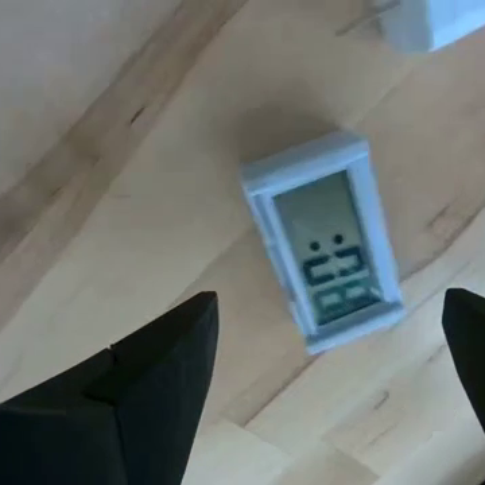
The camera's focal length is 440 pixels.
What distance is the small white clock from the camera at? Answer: Relative to the camera, the small white clock sits at a depth of 5.0 in.
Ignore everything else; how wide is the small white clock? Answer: Side to side, the width of the small white clock is about 1.4 in.
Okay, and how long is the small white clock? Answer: The longest measurement of the small white clock is around 2.4 in.
